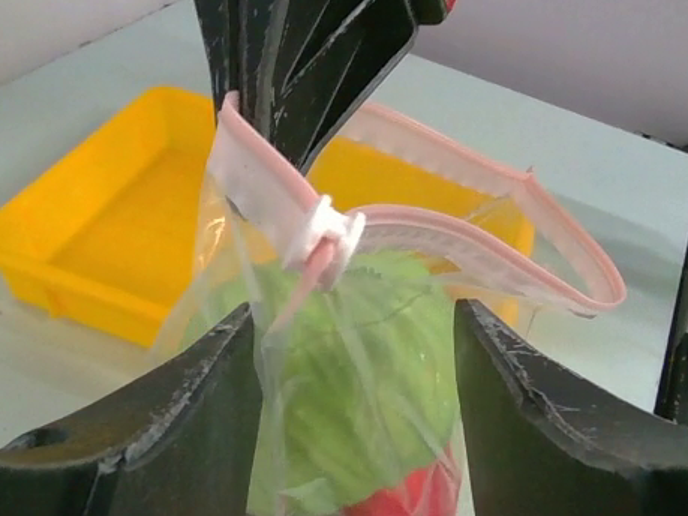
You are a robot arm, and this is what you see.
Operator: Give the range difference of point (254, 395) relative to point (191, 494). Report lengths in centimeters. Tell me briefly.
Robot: Depth difference is 4.3 cm.
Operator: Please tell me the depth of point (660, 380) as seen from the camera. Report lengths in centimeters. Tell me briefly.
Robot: I'd estimate 50.3 cm.
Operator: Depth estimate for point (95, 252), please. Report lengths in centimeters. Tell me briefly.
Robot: It's roughly 52.9 cm from the lens.
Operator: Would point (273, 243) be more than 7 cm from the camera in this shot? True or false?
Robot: True
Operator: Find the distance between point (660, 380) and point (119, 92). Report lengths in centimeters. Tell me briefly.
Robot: approx 60.4 cm
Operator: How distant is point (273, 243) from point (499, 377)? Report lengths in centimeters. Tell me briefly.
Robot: Best guess: 5.8 cm.
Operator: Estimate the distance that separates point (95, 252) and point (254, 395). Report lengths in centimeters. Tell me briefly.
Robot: Looks like 43.8 cm.
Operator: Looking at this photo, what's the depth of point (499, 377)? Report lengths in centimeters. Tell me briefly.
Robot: It's roughly 10.1 cm from the lens.
